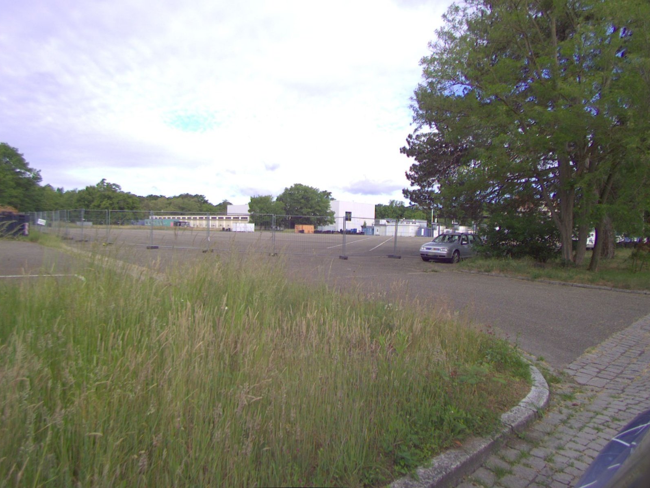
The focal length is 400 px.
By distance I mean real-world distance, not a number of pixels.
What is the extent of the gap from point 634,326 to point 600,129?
291 inches

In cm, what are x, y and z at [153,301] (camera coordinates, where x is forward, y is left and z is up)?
(550, 239, -77)

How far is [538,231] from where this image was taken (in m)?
16.6

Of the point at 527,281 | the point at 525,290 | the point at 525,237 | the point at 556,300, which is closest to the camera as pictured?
the point at 556,300

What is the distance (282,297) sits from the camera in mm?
6011

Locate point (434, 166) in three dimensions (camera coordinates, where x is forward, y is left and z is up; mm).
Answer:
(23141, -6120, 4211)

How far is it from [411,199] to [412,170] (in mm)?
1955

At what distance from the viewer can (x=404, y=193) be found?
80.0ft

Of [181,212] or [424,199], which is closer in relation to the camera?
[181,212]

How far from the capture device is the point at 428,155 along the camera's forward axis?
23.3 meters

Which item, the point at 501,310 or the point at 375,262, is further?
the point at 375,262

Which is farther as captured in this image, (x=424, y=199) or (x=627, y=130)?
(x=424, y=199)

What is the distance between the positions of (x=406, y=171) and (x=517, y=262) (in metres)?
12.8

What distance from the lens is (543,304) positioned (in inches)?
347

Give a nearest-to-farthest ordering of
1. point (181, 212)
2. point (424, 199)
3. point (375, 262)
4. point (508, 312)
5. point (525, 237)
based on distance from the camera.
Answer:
point (508, 312) → point (525, 237) → point (375, 262) → point (181, 212) → point (424, 199)

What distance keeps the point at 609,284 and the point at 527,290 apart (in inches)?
149

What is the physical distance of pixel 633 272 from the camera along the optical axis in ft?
50.4

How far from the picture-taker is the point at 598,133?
12.4 meters

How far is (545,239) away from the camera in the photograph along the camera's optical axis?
56.1 ft

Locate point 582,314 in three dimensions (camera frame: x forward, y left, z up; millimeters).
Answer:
(7971, -4862, -1275)

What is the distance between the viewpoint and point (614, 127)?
38.3ft

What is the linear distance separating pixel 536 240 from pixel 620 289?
14.0 ft

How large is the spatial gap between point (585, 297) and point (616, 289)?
3.14m
